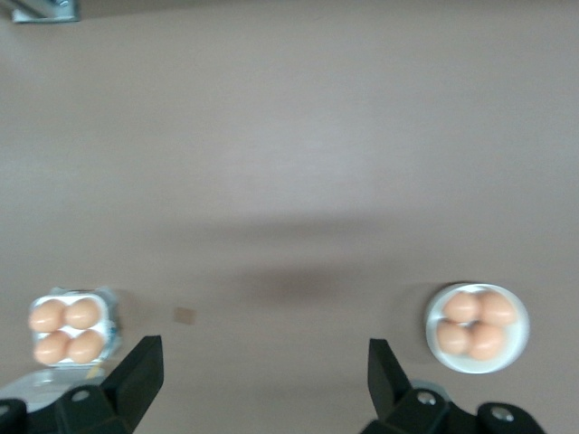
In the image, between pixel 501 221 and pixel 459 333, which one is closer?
pixel 459 333

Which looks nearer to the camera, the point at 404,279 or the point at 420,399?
the point at 420,399

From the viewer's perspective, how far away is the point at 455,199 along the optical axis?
1.549ft

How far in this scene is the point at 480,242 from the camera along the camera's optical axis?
47.6cm

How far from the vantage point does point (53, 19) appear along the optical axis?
0.471m

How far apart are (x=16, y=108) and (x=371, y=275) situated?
21.64 inches

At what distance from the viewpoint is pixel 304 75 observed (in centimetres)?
46.6

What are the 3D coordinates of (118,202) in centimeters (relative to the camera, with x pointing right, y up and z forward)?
(-24.4, 2.2, 49.3)

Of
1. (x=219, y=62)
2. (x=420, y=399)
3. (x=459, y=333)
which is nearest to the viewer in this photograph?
(x=420, y=399)

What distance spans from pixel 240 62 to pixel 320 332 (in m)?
0.388

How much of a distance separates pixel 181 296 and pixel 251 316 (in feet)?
0.345

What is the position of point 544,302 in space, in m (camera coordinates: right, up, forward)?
(0.349, -0.116, 0.480)

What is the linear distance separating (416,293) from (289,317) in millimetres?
182

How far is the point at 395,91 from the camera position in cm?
46.3

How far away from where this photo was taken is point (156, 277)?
1.641 ft

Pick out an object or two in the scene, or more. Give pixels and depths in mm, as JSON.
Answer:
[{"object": "white bowl", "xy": [478, 327], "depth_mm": 450}]

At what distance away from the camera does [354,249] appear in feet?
1.588

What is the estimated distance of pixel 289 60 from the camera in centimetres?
46.6
